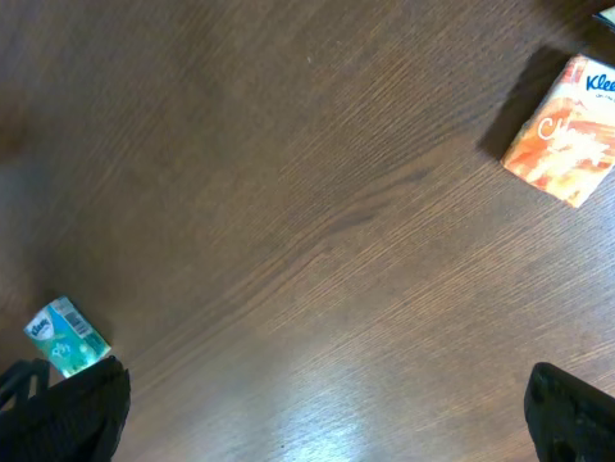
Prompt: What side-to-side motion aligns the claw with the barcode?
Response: Left: 10.1 in.

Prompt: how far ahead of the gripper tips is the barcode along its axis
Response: 10.9 in.

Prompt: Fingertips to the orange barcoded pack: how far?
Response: 9.1 in.

